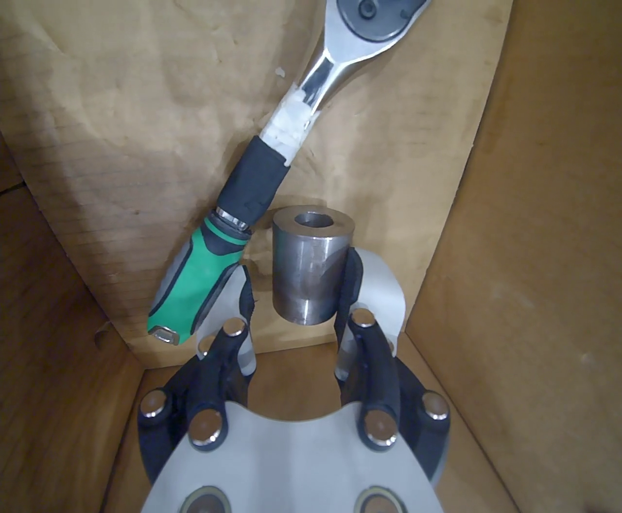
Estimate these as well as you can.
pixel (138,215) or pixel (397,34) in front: pixel (397,34)
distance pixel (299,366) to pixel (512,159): 18 centimeters
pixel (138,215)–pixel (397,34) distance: 13 centimeters
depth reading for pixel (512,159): 10 centimeters
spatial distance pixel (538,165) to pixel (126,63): 17 centimeters
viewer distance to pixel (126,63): 8 centimeters
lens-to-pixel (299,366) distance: 18 centimeters
